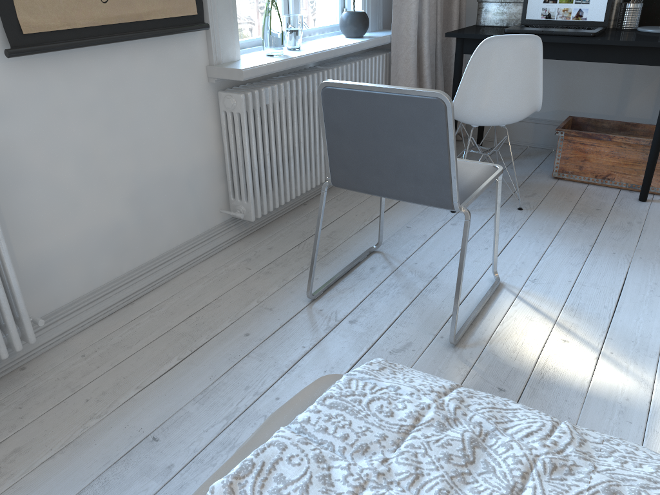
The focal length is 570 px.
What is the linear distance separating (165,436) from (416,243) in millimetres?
1390

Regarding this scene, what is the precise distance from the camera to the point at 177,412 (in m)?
1.58

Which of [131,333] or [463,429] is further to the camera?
[131,333]

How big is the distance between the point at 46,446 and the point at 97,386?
0.78 feet

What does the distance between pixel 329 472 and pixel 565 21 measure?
311 centimetres

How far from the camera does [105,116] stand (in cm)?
190

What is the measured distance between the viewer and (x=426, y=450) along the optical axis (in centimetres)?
66

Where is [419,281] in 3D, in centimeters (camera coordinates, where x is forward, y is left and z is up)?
(221, -35, -9)

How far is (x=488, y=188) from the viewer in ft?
10.1

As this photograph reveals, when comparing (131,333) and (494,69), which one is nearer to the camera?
(131,333)

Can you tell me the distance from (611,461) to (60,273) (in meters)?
1.74

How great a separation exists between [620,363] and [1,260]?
72.2 inches

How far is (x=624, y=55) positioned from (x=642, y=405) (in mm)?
1826

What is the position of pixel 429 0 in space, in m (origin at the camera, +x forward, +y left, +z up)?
(3.09, -0.54, 1.39)

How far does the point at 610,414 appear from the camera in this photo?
1.55 m

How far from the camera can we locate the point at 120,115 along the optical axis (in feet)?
6.38

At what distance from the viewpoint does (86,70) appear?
1.80 metres

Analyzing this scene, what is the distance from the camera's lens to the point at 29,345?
71.3 inches

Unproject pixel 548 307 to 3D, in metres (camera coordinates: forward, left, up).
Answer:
(2.03, -0.77, -0.17)

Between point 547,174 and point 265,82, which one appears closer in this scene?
point 265,82

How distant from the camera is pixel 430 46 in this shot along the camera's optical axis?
3311 mm

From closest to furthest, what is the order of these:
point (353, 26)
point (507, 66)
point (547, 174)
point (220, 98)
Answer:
point (220, 98) → point (507, 66) → point (353, 26) → point (547, 174)

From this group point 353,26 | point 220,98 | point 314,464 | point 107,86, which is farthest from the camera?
point 353,26
